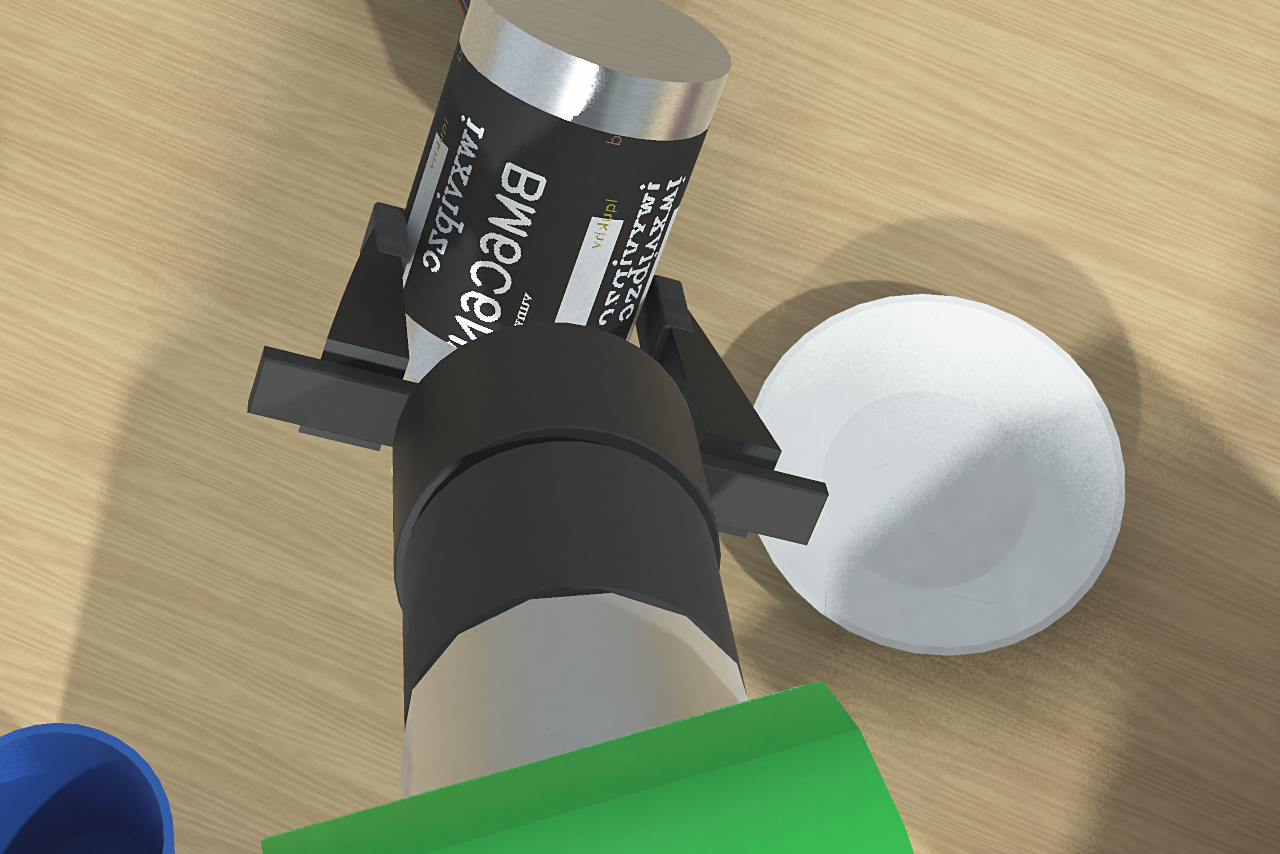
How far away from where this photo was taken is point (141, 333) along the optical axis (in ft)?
2.983

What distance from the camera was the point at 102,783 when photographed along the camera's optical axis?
790 millimetres

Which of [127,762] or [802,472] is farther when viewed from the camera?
[802,472]

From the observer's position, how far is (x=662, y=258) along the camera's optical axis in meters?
0.932

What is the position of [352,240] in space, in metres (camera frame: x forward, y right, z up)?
(0.928, -0.111, 0.072)

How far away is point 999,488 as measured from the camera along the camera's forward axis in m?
0.901

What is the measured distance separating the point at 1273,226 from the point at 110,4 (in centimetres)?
46.9

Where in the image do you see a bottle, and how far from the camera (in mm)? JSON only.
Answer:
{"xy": [554, 167], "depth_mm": 558}

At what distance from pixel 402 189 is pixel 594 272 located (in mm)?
375

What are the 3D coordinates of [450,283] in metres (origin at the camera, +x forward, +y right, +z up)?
(0.578, -0.045, 0.034)

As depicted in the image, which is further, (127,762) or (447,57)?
(447,57)

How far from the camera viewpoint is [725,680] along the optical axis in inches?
16.59

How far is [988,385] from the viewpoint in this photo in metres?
0.911

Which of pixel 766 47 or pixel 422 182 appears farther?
pixel 766 47

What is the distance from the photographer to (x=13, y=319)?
90.8 centimetres

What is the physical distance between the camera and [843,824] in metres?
0.350

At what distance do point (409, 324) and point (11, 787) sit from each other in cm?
27.5

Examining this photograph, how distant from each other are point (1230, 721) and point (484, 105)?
443mm
